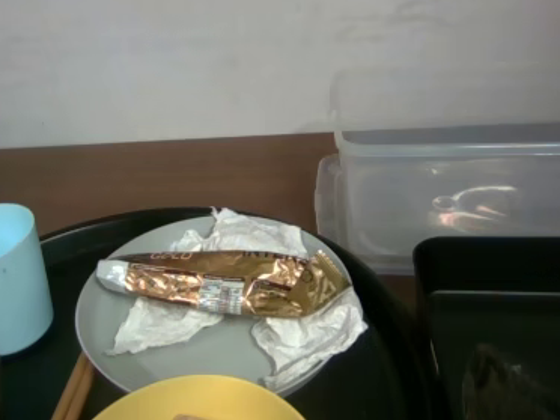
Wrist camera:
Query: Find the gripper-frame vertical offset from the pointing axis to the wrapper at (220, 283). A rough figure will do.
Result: Down by 5 inches.
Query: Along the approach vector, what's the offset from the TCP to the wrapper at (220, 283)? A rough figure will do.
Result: 8 inches.
